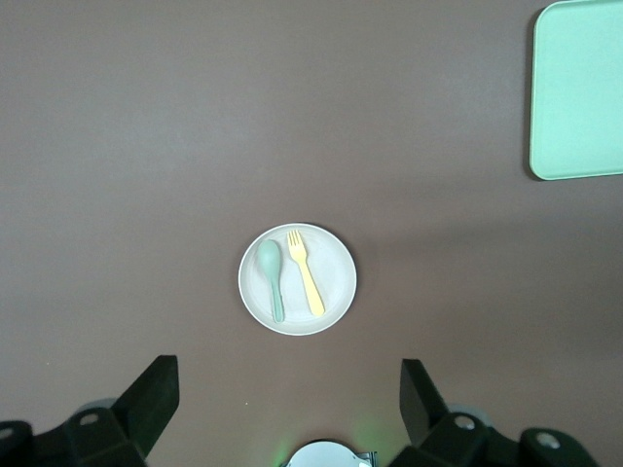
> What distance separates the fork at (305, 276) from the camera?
65cm
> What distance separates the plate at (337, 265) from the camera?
65cm
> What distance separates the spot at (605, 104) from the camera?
60cm
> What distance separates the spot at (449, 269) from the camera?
66cm
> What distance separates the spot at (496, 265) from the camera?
66cm
